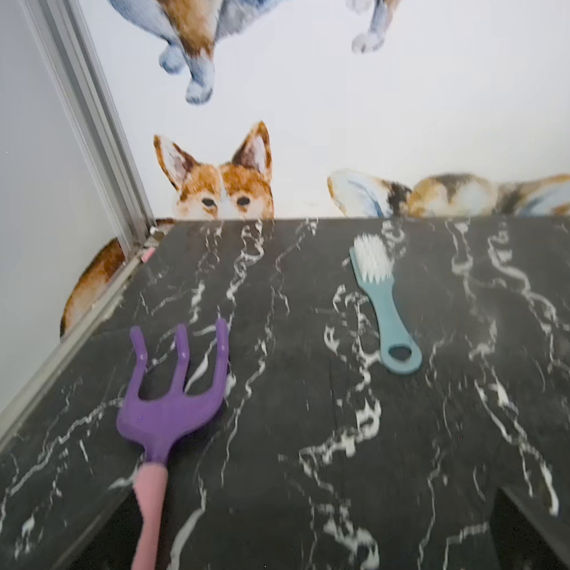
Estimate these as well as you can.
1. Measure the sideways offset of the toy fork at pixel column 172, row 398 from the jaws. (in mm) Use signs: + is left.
100
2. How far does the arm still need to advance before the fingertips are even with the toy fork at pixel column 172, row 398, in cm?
14.0
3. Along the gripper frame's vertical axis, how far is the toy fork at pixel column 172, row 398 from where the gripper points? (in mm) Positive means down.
89
